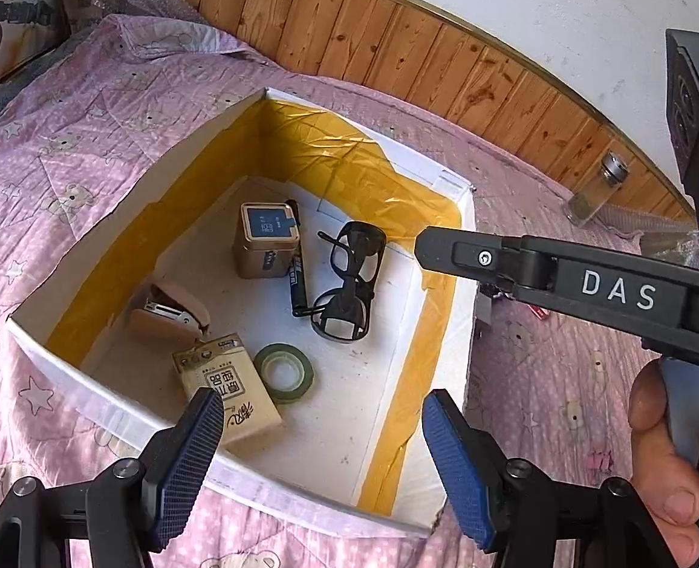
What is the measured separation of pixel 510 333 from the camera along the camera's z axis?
0.41 metres

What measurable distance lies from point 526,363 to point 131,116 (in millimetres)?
602

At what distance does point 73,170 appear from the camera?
0.32m

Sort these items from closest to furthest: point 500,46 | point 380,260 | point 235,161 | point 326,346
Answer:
1. point 326,346
2. point 235,161
3. point 380,260
4. point 500,46

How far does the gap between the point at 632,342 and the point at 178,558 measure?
736 mm

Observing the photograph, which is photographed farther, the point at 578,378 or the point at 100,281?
the point at 578,378

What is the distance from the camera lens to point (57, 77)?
38.2 centimetres

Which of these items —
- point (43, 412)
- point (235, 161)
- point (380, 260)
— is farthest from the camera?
point (380, 260)

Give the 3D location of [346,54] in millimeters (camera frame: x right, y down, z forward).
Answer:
(2, -442, 618)

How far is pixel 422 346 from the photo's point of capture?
0.28 meters

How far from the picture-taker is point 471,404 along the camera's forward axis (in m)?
0.33

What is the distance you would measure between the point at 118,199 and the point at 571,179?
0.89 metres

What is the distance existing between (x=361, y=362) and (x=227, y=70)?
0.55m

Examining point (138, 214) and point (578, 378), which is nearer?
point (138, 214)

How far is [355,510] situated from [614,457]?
1.440 ft

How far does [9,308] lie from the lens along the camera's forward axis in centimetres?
21.1

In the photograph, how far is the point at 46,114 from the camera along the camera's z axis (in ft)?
1.14

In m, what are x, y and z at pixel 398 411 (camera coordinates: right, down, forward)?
(0.036, 0.091, 0.256)

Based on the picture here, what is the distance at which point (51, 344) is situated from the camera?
0.16m

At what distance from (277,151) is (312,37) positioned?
0.40m

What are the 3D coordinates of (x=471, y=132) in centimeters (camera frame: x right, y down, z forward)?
(26.2, -32.1, 71.4)

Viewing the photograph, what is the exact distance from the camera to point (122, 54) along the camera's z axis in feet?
1.54

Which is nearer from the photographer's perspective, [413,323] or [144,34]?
[413,323]
